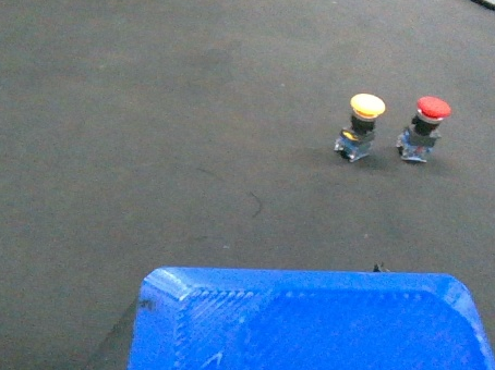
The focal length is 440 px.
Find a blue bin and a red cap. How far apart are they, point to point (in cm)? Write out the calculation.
Blue bin: pixel (245, 355), depth ≈ 6.1 cm
Red cap: pixel (433, 107), depth ≈ 53.2 cm
Gap in the image plane ≈ 27.0 cm
Depth gap = 53.2 − 6.1 = 47.1 cm
Distance = √(gap in the image plane² + depth gap²) = √(27.0² + 47.1²) = 54.3 cm
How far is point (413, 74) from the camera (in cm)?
78.8
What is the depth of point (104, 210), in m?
0.47
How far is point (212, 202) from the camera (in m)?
0.49
